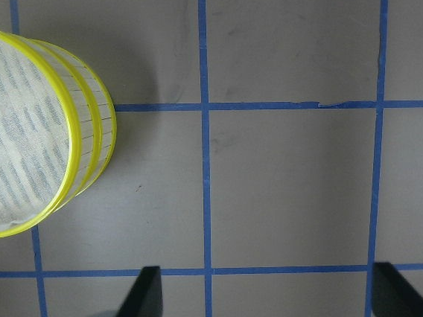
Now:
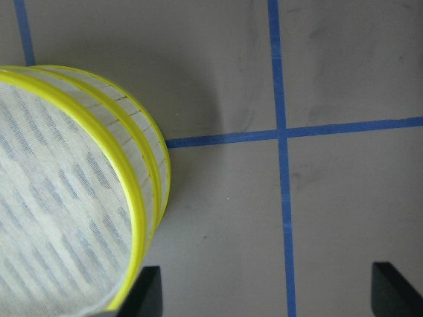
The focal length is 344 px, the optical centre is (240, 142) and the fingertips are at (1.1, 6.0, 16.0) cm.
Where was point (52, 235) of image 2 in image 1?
[14, 157]
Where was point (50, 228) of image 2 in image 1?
[13, 152]
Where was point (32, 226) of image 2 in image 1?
out of view
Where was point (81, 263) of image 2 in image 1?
[33, 181]
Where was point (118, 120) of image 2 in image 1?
[72, 76]
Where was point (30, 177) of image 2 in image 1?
[3, 111]
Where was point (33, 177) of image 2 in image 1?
[4, 111]
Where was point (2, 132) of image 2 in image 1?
out of view
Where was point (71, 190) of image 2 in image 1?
[32, 124]
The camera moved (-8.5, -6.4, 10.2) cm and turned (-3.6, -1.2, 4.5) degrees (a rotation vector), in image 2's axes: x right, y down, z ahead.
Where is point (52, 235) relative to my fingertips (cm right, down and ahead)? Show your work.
In image 1: (14, 157)
Lens distortion: small
Corrected for the turn = (14, 157) rotated by (3.6, 1.2, -4.5) degrees = (26, 152)
Shift in y = 152 - 235 = -83 px
Pixels from centre = 152 - 142 = 10 px
Depth = (focal length * move down - pixels from centre * move ahead) / shift = (344 * (-6.4) - 10 * 10.2) / (-83) = (-2201.6 - 102) / (-83) = -2303.6 / (-83) = 27.8 cm
Right of the camera = (x - centre x) * depth / focal length = (52 - 240) * 27.8 / 344 = -15.2 cm
Down from the camera = (y - centre y) * depth / focal length = (235 - 142) * 27.8 / 344 = 7.5 cm
From the fingertips = (right, down, depth) - fingertips = (-15.2, 7.5, 27.8) - (1.1, 6.0, 16.0) = (-16.3, 1.5, 11.8) cm
If I closed now, would that point be between the fingertips? no
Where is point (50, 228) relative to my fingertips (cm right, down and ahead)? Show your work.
In image 1: (13, 152)
Lens distortion: small
Corrected for the turn = (13, 152) rotated by (3.6, 1.2, -4.5) degrees = (24, 148)
Shift in y = 148 - 228 = -80 px
Pixels from centre = 148 - 142 = 6 px
Depth = (focal length * move down - pixels from centre * move ahead) / shift = (344 * (-6.4) - 6 * 10.2) / (-80) = (-2201.6 - 61.2) / (-80) = -2262.8 / (-80) = 28.3 cm
Right of the camera = (x - centre x) * depth / focal length = (50 - 240) * 28.3 / 344 = -15.6 cm
Down from the camera = (y - centre y) * depth / focal length = (228 - 142) * 28.3 / 344 = 7.1 cm
From the fingertips = (right, down, depth) - fingertips = (-15.6, 7.1, 28.3) - (1.1, 6.0, 16.0) = (-16.7, 1.1, 12.3) cm
If I closed now, would that point be between the fingertips? no
